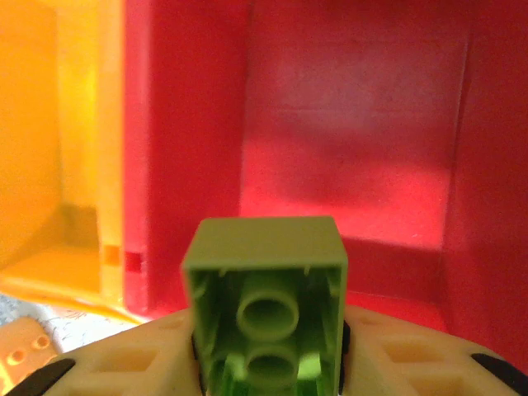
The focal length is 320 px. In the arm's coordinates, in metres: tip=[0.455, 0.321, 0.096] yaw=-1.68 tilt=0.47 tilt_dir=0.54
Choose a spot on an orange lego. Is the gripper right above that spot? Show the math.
Orange lego: at (26, 346)
Going straight down, the gripper lands at: (270, 320)
Error right in the image ≈ -0.182 m
Error up in the image ≈ -0.066 m
Image right, in the arm's axes = (cos(yaw), sin(yaw)) = (cos(-1.68), sin(-1.68)) = (-0.109, -0.994)
Image up, in the arm's axes = (-sin(yaw), cos(yaw)) = (0.994, -0.109)
Move = error right × image right + error up × image up = -0.182 × (-0.109, -0.994) + (-0.066) × (0.994, -0.109) = (-0.046, 0.188) m
New position = tip + move = (0.455, 0.321) + (-0.046, 0.188) = (0.409, 0.509) m
Distance to move = √((-0.046)² + 0.188²) = 0.194 m
Lined up (within 0.02 m)? 0.194 ≥ 0.02, so no
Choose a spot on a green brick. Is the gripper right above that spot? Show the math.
Green brick: at (266, 278)
Going straight down, the gripper lands at: (270, 320)
Error right in the image ≈ 0.006 m
Error up in the image ≈ 0.020 m
Image right, in the arm's axes = (cos(yaw), sin(yaw)) = (cos(-1.68), sin(-1.68)) = (-0.109, -0.994)
Image up, in the arm's axes = (-sin(yaw), cos(yaw)) = (0.994, -0.109)
Move = error right × image right + error up × image up = 0.006 × (-0.109, -0.994) + 0.020 × (0.994, -0.109) = (0.019, -0.008) m
New position = tip + move = (0.455, 0.321) + (0.019, -0.008) = (0.474, 0.313) m
Distance to move = √(0.019² + (-0.008)²) = 0.021 m
Lined up (within 0.02 m)? 0.021 ≥ 0.02, so no
